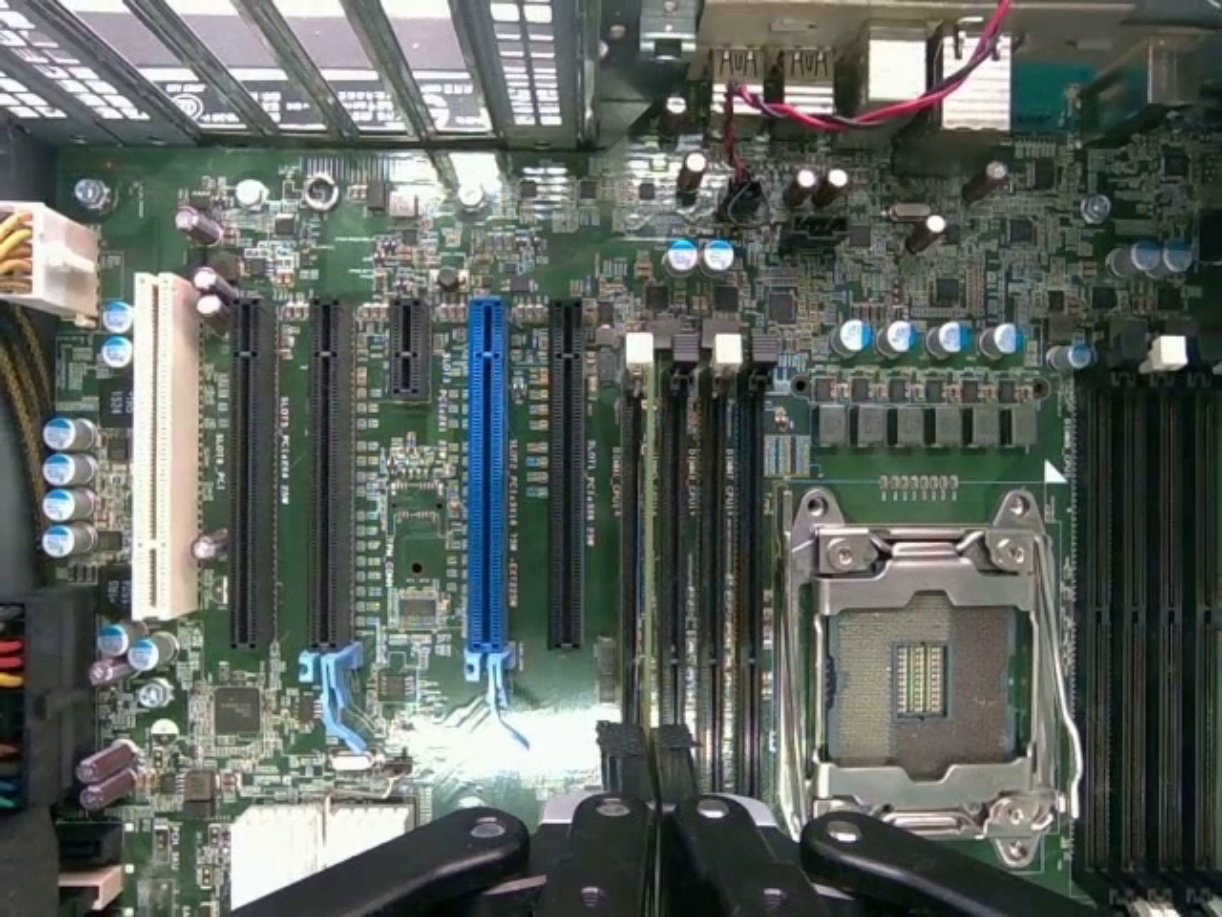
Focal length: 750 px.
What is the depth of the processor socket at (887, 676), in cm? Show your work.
Actual size ≈ 7.9 cm
Endpoints: (778, 674), (1064, 680)
Size in pixels = √((1064 - 778)² + (680 - 674)²) = 286 px
Depth = focal length · actual size / size in pixels = 750 · 7.9 / 286 = 20.7 cm
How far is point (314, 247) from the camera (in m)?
0.201
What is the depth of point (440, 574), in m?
0.201
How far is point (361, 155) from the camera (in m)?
0.201
